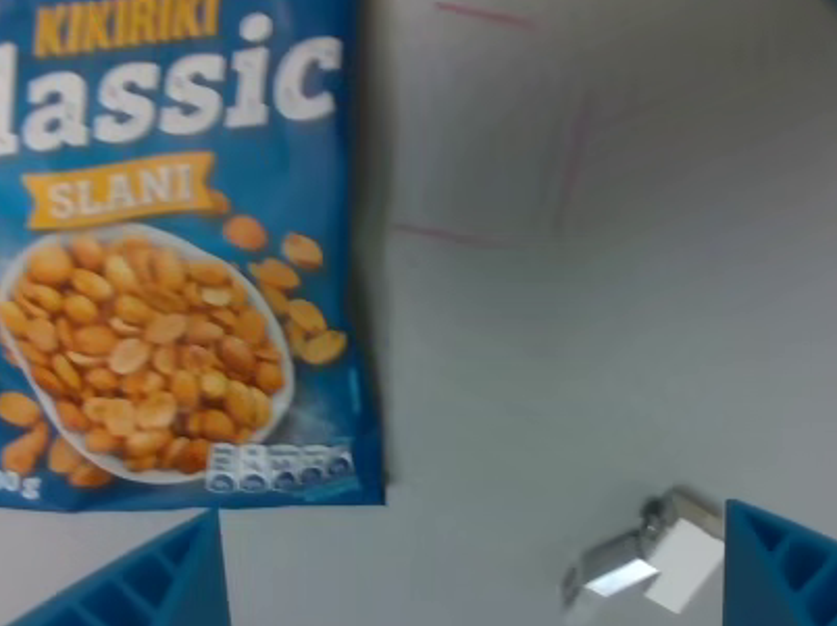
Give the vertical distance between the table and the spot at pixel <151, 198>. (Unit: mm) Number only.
37
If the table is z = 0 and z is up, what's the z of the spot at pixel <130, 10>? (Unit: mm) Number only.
35
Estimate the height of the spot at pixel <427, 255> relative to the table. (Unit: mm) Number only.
0
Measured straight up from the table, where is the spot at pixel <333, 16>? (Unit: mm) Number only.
38
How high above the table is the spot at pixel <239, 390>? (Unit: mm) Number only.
26
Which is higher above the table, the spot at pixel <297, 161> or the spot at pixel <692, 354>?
spot at pixel <297, 161>
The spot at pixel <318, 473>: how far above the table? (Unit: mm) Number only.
27
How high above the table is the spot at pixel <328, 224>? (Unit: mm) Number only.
40
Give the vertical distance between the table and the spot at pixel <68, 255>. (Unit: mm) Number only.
33
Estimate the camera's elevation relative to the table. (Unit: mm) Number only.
383
